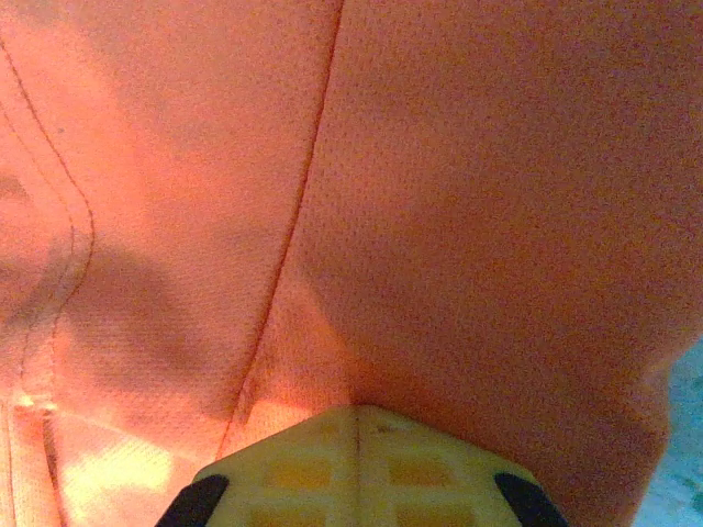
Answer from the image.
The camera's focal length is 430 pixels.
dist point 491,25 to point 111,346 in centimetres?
~10.5 cm

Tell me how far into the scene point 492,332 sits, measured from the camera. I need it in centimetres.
~7.7 cm

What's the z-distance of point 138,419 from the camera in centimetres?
~10.3 cm

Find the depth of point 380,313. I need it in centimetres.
~8.3 cm

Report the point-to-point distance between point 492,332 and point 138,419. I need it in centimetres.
~8.5 cm

